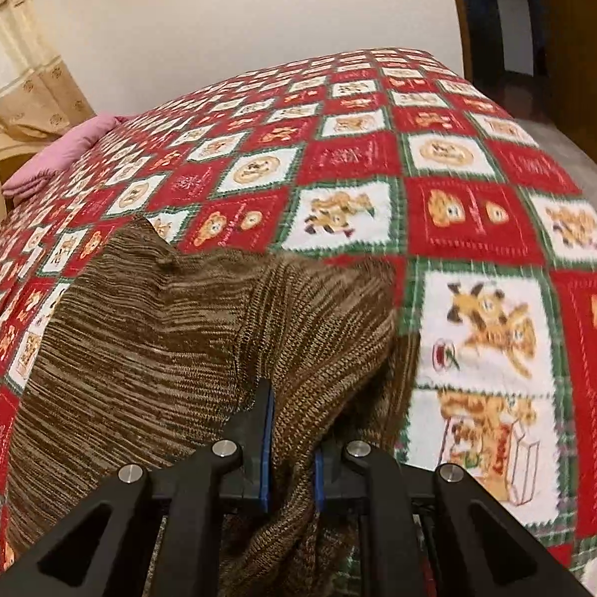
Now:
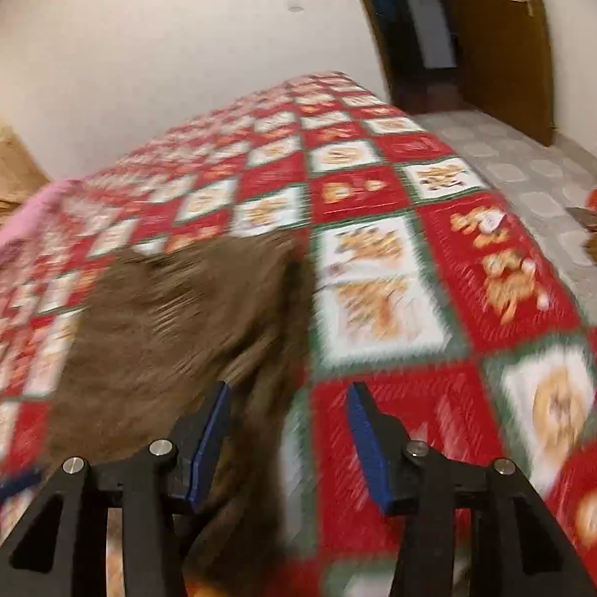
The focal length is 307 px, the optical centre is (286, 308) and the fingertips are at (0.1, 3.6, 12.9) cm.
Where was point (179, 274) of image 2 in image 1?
[201, 313]
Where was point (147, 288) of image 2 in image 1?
[147, 309]
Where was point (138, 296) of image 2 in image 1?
[135, 321]
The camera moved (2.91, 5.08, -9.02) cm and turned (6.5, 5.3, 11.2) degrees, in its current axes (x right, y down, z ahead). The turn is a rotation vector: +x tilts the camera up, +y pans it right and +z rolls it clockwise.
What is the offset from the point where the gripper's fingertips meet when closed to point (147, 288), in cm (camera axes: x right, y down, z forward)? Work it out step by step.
In image 1: (147, 309)
Lens distortion: small
Corrected for the turn = (147, 309) rotated by (-6.5, -5.3, -11.2) degrees = (116, 376)
Shift in y = 376 - 288 = 88 px
Pixels from centre = 376 - 308 = 68 px
Depth = (focal length × move down - pixels from centre × move ahead) / shift = (307 × 5.08 - 68 × (-9.02)) / 88 = (1559.56 - (-613.36)) / 88 = 2172.92 / 88 = 24.7 cm
Right of the camera ≈ -12.1 cm
Down from the camera ≈ -1.8 cm
From the fingertips = (right, down, depth) - fingertips = (-12.1, -1.8, 24.7) - (0.1, 3.6, 12.9) = (-12.2, -5.4, 11.8) cm
Between the fingers? no
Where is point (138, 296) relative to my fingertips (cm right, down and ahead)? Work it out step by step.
In image 1: (135, 321)
Lens distortion: large, but it mostly cancels out here
Corrected for the turn = (135, 321) rotated by (-6.5, -5.3, -11.2) degrees = (104, 392)
Shift in y = 392 - 296 = 96 px
Pixels from centre = 392 - 308 = 84 px
Depth = (focal length × move down - pixels from centre × move ahead) / shift = (307 × 5.08 - 84 × (-9.02)) / 96 = (1559.56 - (-757.68)) / 96 = 2317.24 / 96 = 24.1 cm
Right of the camera ≈ -12.6 cm
Down from the camera ≈ -1.1 cm
From the fingertips = (right, down, depth) - fingertips = (-12.6, -1.1, 24.1) - (0.1, 3.6, 12.9) = (-12.7, -4.7, 11.2) cm
Between the fingers? no
